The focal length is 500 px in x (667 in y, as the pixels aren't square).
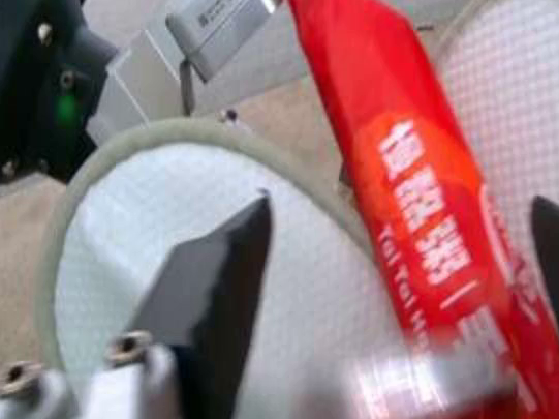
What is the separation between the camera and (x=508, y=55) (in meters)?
0.15

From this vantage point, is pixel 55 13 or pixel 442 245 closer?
pixel 442 245

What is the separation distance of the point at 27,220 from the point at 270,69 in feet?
1.90

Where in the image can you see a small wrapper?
(405, 400)

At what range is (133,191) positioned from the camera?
158 millimetres

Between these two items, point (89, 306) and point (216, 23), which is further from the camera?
point (216, 23)

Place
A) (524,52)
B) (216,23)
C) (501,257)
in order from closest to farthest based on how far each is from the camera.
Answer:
(501,257) < (524,52) < (216,23)

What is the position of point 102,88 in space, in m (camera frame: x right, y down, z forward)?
(-0.060, -0.031, 0.189)

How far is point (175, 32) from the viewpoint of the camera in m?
0.19

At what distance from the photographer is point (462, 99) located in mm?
160

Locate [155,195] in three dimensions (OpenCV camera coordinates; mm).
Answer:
(-36, -3, 157)

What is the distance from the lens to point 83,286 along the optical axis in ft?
0.52

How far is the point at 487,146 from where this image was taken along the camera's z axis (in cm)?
15.4

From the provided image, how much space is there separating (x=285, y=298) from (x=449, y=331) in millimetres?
53

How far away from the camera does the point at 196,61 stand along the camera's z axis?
19.1cm

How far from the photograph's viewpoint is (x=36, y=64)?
0.19 m

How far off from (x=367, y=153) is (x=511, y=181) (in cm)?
4.7

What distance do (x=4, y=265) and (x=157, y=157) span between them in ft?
2.83
